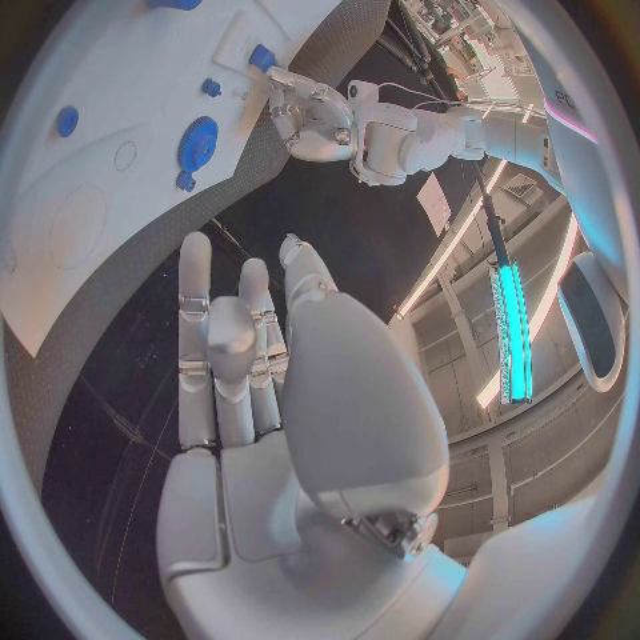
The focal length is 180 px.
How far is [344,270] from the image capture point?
103.6 centimetres

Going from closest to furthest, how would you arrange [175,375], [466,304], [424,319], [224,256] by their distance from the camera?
1. [175,375]
2. [224,256]
3. [466,304]
4. [424,319]

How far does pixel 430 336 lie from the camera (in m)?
2.636

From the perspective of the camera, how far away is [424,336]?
2730mm

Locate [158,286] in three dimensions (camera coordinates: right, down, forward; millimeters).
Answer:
(-651, -114, 580)

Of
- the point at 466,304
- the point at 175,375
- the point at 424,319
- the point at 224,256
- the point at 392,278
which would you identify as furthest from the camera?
the point at 424,319

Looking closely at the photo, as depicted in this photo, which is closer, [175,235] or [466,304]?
[175,235]

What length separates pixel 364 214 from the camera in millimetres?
920

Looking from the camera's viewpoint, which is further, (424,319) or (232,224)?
(424,319)

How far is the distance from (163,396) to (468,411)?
2.982 m

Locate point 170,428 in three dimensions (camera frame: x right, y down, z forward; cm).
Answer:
(-56.5, 34.3, 52.4)

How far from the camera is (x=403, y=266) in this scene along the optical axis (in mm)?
1071

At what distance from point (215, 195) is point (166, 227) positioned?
0.136 m

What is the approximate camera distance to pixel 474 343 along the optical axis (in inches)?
64.17

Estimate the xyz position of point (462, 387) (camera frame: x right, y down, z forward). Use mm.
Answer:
(2071, 755, 1942)

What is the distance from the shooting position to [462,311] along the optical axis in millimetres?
1893

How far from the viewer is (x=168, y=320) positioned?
602 mm

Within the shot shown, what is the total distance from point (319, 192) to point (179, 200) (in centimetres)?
78.5

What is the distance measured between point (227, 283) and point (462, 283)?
10.987 ft

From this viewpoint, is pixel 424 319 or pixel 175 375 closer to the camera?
pixel 175 375

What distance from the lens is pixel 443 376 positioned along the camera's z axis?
2.254 metres

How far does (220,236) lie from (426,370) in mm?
3038

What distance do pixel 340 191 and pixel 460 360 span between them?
2.567 metres
